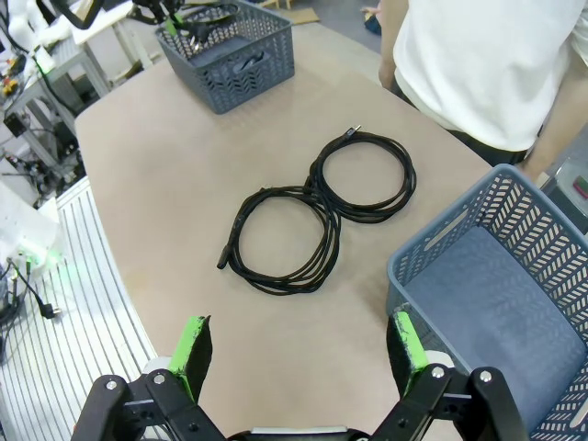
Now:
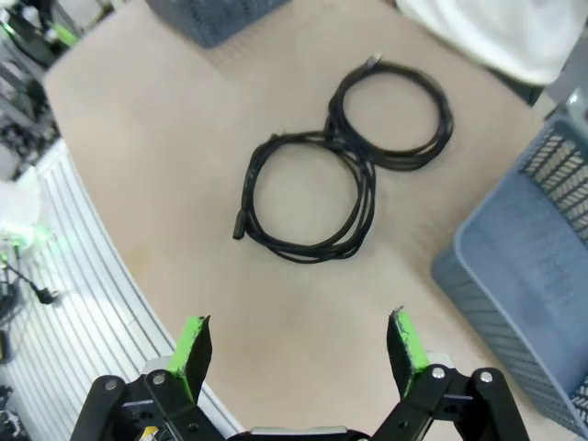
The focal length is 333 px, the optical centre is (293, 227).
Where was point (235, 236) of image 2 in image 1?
[219, 265]
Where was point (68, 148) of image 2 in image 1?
[89, 185]
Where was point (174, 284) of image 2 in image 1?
[163, 303]
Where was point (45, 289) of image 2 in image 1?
[48, 305]
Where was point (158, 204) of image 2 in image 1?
[160, 237]
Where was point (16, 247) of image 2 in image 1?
[28, 263]
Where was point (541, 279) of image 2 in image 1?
[496, 319]
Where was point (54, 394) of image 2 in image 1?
[38, 401]
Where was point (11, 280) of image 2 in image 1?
[18, 292]
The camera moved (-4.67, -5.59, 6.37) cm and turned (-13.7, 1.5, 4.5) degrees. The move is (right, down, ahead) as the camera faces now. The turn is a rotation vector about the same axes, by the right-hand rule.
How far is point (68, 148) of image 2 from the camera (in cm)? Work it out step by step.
Same point in image 1: (89, 185)
Lens distortion: too large to triangulate
Estimated depth ≈ 49.6 cm
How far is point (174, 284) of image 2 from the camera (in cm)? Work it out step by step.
Same point in image 1: (163, 303)
Lens distortion: too large to triangulate
Estimated depth ≈ 39.8 cm
